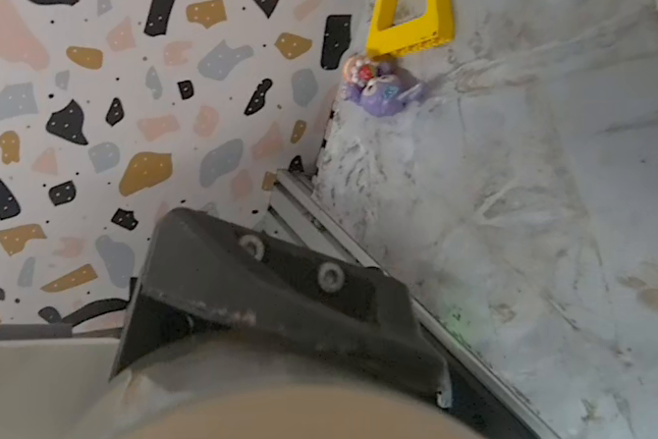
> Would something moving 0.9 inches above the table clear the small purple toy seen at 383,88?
no
